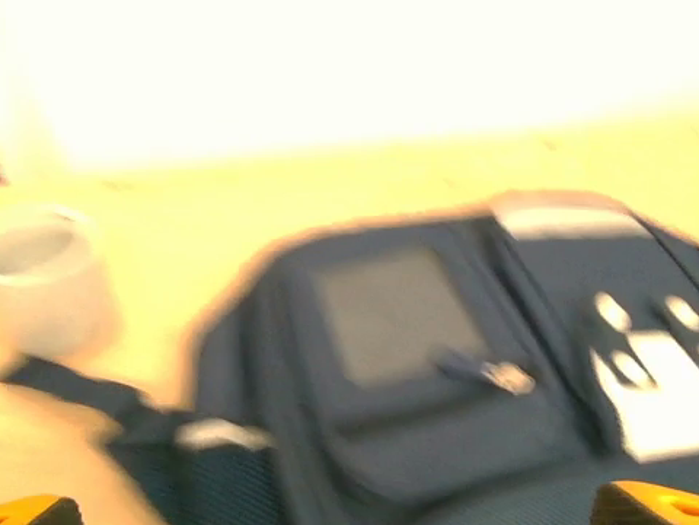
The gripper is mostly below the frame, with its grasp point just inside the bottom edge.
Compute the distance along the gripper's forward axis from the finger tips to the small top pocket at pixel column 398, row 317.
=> 22.0 centimeters.
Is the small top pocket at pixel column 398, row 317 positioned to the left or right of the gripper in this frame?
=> Right.
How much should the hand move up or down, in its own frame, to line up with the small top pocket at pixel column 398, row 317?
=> Down 7.5 centimeters.
